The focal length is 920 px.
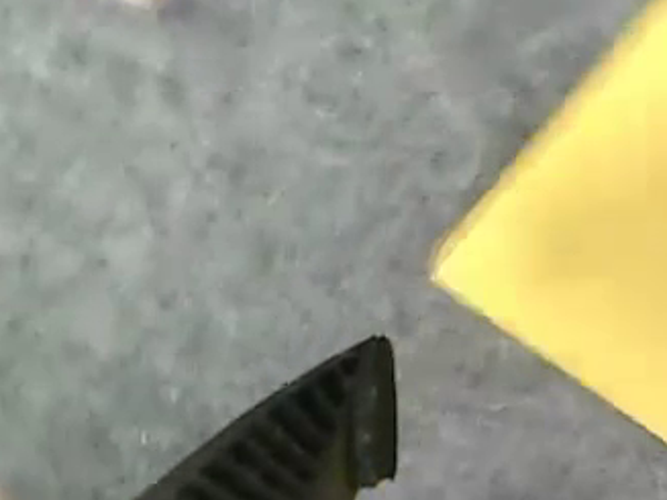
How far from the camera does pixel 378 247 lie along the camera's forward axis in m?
0.165

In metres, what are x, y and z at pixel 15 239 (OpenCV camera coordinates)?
(-0.058, -0.002, 0.178)

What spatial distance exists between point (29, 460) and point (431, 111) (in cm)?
11.6

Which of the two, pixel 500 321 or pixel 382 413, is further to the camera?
pixel 500 321

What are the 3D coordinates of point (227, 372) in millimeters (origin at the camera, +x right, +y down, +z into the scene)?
(-20, 24, 184)

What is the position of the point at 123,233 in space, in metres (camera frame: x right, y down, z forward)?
(-0.038, -0.003, 0.173)

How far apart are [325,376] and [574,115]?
6.1 cm

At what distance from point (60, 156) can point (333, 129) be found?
48mm

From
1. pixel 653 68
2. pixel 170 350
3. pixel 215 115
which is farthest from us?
pixel 170 350

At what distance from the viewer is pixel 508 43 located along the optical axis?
0.143 m

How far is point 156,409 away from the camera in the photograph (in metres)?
0.192

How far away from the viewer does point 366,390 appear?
11.5cm

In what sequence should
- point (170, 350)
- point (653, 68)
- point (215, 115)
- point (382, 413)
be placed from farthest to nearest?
point (170, 350)
point (215, 115)
point (653, 68)
point (382, 413)

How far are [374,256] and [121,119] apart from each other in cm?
4.9

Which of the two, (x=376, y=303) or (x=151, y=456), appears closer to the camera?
(x=376, y=303)

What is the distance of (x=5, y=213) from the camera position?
0.574 feet

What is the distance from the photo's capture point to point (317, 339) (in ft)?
0.580

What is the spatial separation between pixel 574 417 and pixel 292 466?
0.294ft

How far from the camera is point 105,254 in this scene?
0.577 ft

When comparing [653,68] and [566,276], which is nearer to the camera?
[653,68]

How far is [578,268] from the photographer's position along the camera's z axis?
158 millimetres

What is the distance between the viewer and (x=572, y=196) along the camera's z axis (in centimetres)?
15.1

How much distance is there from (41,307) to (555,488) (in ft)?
0.351
